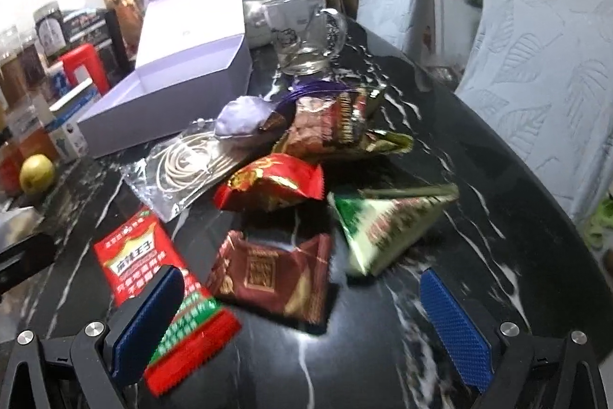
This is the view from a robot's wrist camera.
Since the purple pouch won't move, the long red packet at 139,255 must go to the right in the image to meet it.
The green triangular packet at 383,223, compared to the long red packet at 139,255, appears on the right side in the image.
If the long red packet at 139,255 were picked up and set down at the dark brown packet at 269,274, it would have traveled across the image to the right.
